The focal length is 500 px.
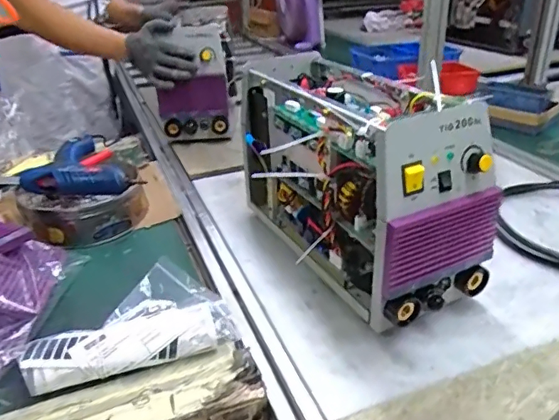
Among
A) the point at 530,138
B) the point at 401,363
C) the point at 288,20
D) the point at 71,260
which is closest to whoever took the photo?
the point at 401,363

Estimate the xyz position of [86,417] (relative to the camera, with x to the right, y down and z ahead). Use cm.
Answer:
(-18.0, 19.3, 46.3)

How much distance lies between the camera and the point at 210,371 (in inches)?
20.02

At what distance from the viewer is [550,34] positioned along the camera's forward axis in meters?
1.297

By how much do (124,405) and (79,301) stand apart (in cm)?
17.9

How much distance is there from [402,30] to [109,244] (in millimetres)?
2372

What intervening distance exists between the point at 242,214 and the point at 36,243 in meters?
0.309

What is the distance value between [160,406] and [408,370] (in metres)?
0.253

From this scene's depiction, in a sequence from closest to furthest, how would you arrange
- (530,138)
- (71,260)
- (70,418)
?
(70,418), (71,260), (530,138)

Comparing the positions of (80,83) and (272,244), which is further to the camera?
(80,83)

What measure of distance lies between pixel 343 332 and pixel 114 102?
1008mm

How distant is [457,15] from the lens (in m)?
2.097

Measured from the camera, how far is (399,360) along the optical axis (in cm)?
53.3

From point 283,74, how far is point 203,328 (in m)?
0.432

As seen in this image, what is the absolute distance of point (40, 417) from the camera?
465 mm

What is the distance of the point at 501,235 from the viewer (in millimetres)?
690

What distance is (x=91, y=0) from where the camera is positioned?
4.117 ft

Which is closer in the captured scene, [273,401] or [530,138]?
[273,401]

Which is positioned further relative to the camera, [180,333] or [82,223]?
[82,223]

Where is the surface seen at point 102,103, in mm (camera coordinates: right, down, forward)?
(-463, -278, 1302)

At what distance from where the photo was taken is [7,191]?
839mm

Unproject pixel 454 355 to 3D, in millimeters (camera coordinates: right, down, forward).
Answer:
(187, 156, 533)

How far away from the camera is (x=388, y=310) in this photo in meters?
0.535
